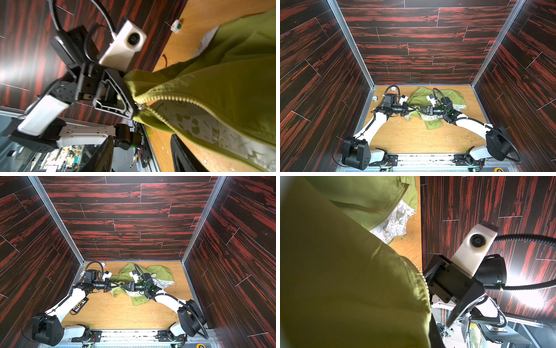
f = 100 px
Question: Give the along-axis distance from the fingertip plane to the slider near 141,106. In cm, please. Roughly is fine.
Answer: 3 centimeters

